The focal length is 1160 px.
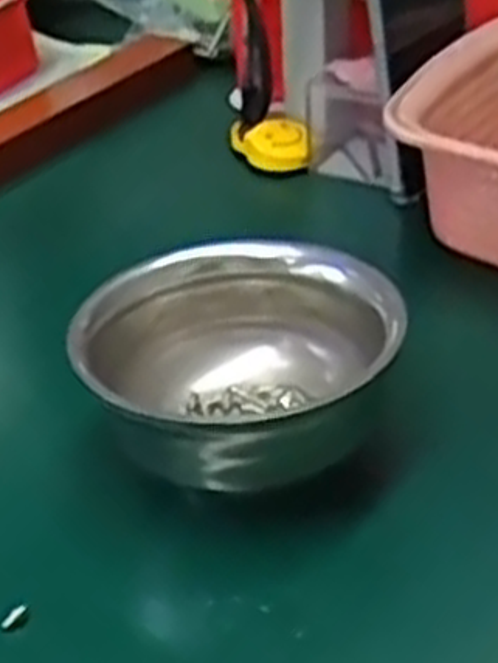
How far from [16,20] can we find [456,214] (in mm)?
364

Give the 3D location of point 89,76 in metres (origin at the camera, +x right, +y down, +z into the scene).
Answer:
(-0.113, -0.178, 0.840)

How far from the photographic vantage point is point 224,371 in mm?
491

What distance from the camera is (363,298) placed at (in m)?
0.474

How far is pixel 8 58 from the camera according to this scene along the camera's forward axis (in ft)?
2.610

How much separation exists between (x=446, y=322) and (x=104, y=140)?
0.351 metres

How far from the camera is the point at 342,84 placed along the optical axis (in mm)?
686

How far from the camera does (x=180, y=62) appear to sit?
84.4 centimetres

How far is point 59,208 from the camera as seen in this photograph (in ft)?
2.745

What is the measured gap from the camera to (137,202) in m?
0.840

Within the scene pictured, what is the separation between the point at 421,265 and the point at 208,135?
0.276m

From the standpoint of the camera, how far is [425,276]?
0.605 metres

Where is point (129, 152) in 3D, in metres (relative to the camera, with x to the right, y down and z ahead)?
(-0.086, -0.127, 0.847)

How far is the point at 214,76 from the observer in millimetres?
841

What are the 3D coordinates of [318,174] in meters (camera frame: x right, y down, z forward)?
(0.041, -0.092, 0.705)
